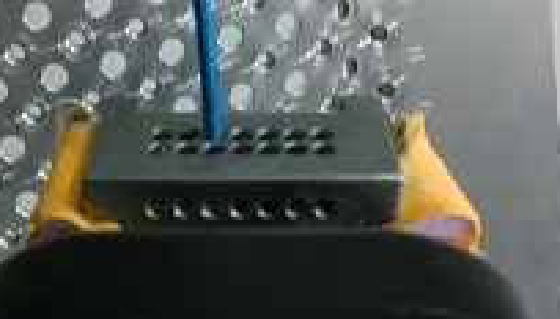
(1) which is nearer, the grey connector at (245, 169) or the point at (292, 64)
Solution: The grey connector at (245, 169)
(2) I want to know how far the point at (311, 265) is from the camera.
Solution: 7.9 centimetres
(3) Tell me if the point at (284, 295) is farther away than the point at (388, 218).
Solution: No
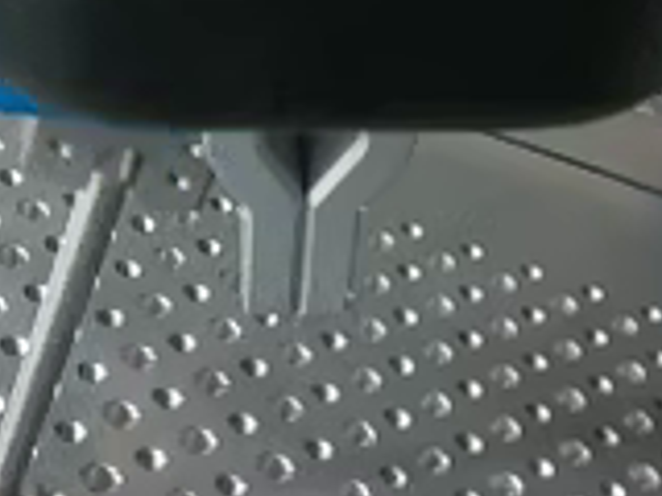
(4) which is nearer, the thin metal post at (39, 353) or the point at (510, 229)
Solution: The thin metal post at (39, 353)
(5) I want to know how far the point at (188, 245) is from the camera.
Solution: 35.3 centimetres
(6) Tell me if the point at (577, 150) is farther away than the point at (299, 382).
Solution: Yes
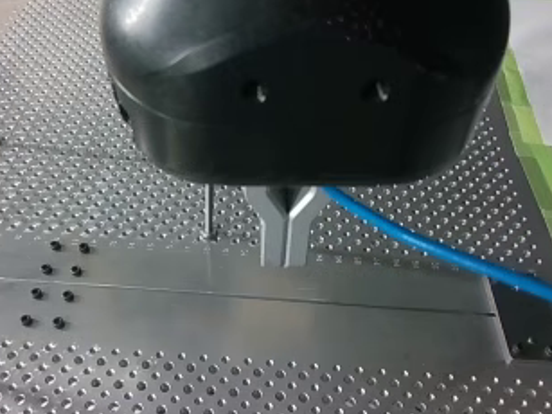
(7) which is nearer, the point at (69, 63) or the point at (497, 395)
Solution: The point at (497, 395)
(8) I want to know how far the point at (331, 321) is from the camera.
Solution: 52.6 centimetres
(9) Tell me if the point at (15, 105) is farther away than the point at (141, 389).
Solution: Yes
